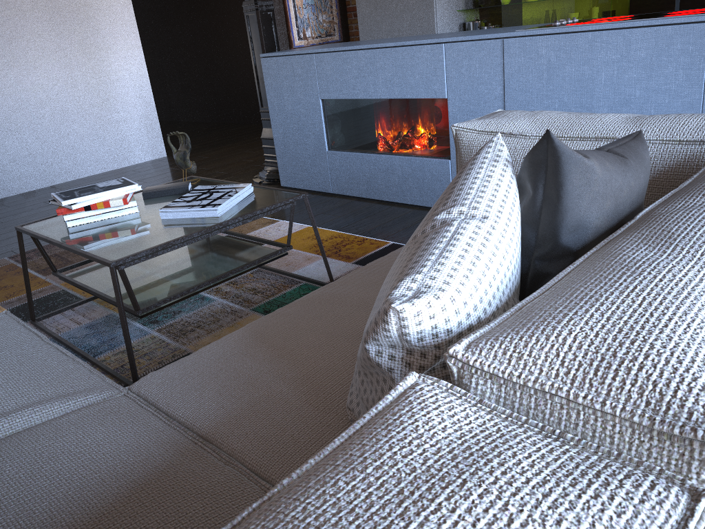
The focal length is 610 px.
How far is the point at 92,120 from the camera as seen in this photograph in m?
5.15

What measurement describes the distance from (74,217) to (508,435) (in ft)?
6.59

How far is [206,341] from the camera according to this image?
2.08 metres

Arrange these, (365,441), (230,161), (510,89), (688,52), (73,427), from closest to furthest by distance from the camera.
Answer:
(365,441), (73,427), (688,52), (510,89), (230,161)

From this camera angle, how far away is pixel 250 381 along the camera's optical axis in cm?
108

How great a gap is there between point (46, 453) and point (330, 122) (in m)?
2.85

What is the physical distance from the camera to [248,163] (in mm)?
4931

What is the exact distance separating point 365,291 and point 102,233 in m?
1.07

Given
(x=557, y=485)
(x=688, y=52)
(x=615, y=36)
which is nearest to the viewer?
(x=557, y=485)

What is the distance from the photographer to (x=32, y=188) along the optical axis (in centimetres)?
491

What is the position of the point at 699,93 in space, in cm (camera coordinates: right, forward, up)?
(123, 217, 62)

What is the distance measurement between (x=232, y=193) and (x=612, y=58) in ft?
5.01

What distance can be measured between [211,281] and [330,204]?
1.61m

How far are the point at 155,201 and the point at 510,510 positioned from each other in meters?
2.17

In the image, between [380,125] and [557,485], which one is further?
[380,125]

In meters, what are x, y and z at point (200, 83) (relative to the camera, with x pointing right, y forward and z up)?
(-1.89, 7.55, 2.28)

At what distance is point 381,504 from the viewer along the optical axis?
1.32ft

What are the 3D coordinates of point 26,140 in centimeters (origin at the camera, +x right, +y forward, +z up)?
(-257, 481, 101)

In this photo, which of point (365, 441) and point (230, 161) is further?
point (230, 161)

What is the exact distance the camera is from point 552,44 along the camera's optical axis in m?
2.47

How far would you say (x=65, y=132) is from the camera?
502 cm

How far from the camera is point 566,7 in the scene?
4.94 meters

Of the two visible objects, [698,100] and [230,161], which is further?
[230,161]
